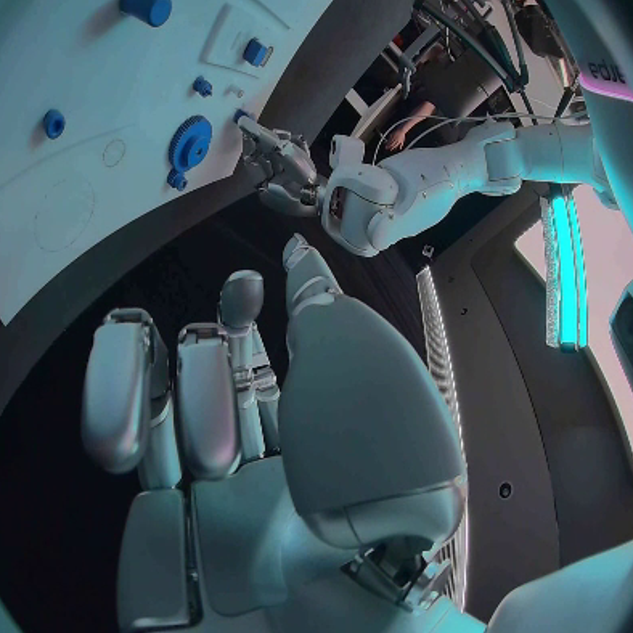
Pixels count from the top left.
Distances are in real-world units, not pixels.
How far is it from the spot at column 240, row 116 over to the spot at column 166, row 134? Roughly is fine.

The distance of the spot at column 240, row 116 from the spot at column 166, row 134 is about 12 cm.

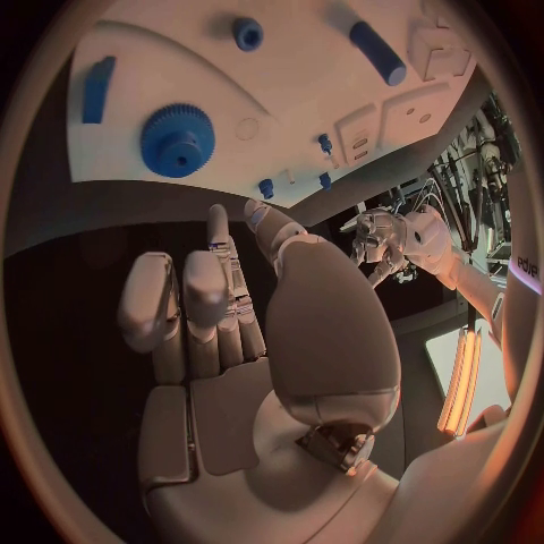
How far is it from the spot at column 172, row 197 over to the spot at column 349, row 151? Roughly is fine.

The distance of the spot at column 172, row 197 from the spot at column 349, row 151 is about 26 cm.

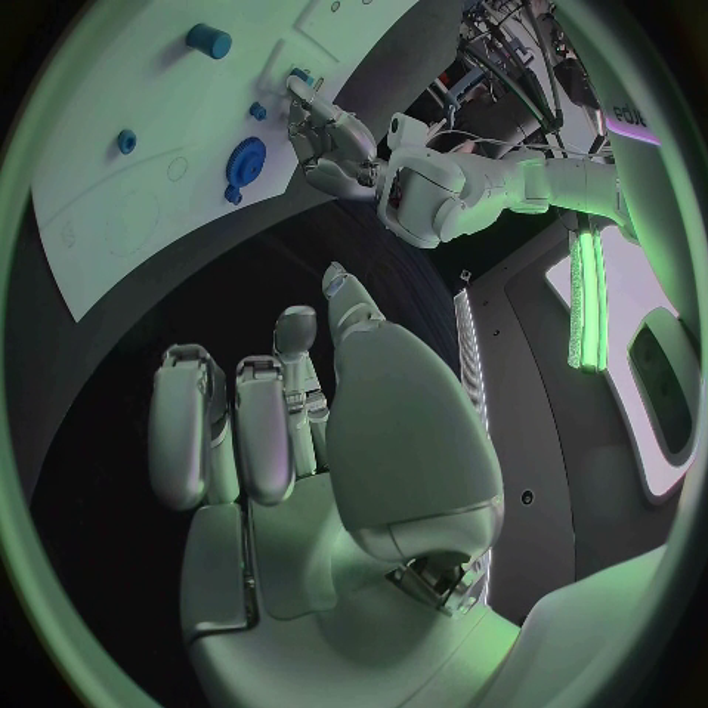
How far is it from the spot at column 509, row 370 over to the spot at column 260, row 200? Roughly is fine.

The distance of the spot at column 509, row 370 from the spot at column 260, row 200 is about 201 cm.

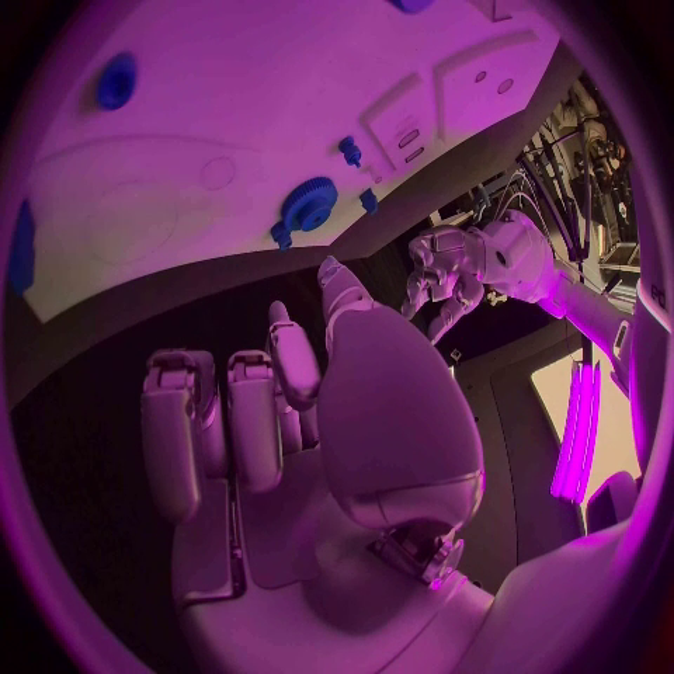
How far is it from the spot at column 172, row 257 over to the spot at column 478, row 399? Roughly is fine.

The distance of the spot at column 172, row 257 from the spot at column 478, row 399 is about 265 cm.

